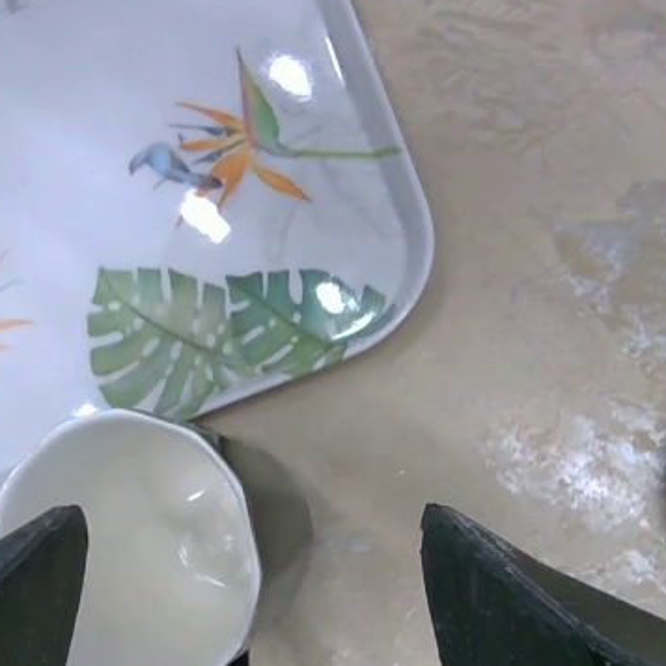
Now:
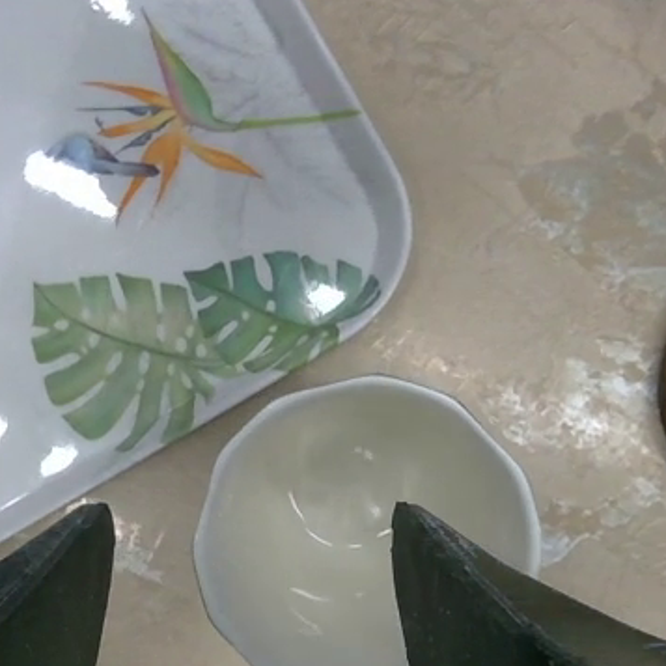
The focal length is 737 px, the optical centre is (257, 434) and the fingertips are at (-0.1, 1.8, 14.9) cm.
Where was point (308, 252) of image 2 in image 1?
[339, 274]
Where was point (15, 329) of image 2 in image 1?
[76, 304]
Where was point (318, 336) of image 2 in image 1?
[329, 350]
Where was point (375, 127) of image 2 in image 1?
[415, 166]
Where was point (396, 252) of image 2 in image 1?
[413, 282]
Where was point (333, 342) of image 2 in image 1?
[339, 357]
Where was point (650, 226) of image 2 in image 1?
out of view
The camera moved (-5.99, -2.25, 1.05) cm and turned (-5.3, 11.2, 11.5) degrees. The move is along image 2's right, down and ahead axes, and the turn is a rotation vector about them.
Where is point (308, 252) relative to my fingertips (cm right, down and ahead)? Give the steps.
Match in image 1: (339, 274)
Lens distortion: small
Corrected for the turn = (339, 274) rotated by (5.3, -11.2, -11.5) degrees = (154, 202)
Disparity in x = 154 - 308 = -154 px
Pixels from centre = 154 - 257 = -103 px
Depth = (focal length * move right - pixels from centre * move ahead) / disparity = (737 * (-5.99) - (-103) * 1.05) / (-154) = (-4414.63 - (-108.15)) / (-154) = -4306.48 / (-154) = 28.0 cm
Right of the camera = (x - centre x) * depth / focal length = (308 - 257) * 28.0 / 737 = 1.9 cm
Down from the camera = (y - centre y) * depth / focal length = (252 - 434) * 28.0 / 737 = -6.9 cm
From the fingertips = (right, down, depth) - fingertips = (1.9, -6.9, 28.0) - (-0.1, 1.8, 14.9) = (2.0, -8.7, 13.1) cm
Between the fingers? no
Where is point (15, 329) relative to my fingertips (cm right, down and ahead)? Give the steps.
Match in image 1: (76, 304)
Lens distortion: small
Corrected for the turn = (76, 304) rotated by (5.3, -11.2, -11.5) degrees = (-124, 278)
Disparity in x = -124 - 15 = -139 px
Pixels from centre = -124 - 257 = -381 px
Depth = (focal length * move right - pixels from centre * move ahead) / disparity = (737 * (-5.99) - (-381) * 1.05) / (-139) = (-4414.63 - (-400.05)) / (-139) = -4014.58 / (-139) = 28.9 cm
Right of the camera = (x - centre x) * depth / focal length = (15 - 257) * 28.9 / 737 = -9.5 cm
Down from the camera = (y - centre y) * depth / focal length = (329 - 434) * 28.9 / 737 = -4.1 cm
From the fingertips = (right, down, depth) - fingertips = (-9.5, -4.1, 28.9) - (-0.1, 1.8, 14.9) = (-9.4, -5.9, 14.0) cm
Between the fingers? no
